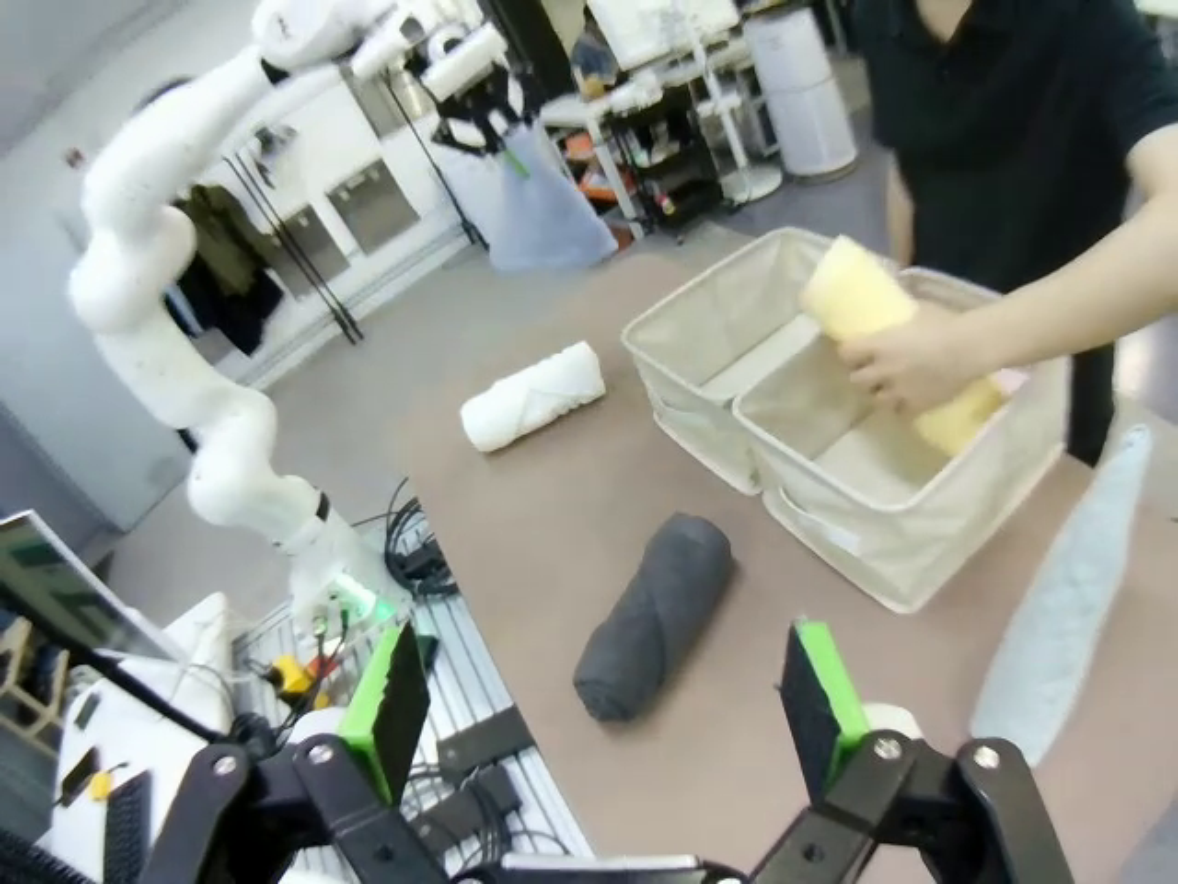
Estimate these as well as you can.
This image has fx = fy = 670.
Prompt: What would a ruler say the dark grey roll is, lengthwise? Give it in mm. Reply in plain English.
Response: I make the dark grey roll about 212 millimeters.

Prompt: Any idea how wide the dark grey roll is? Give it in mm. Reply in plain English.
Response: My estimate is 81 millimeters.

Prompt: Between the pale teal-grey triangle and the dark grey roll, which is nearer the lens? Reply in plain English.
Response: The pale teal-grey triangle sits closer.

